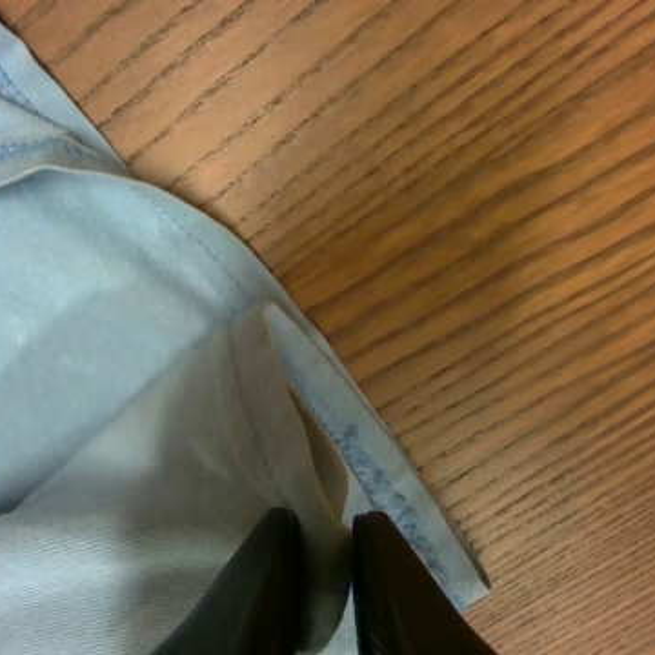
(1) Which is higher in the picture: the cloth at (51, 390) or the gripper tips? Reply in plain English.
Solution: In the picture, the cloth at (51, 390) appears higher than the gripper tips.
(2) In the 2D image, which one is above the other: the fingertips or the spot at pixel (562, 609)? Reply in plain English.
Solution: The fingertips appear above the spot at pixel (562, 609) in the 2D image.
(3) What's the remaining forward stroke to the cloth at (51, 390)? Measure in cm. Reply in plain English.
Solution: In the gripper's forward direction, the gap from the tips to the cloth at (51, 390) measures 7.5 cm.
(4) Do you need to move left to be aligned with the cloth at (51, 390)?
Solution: Yes
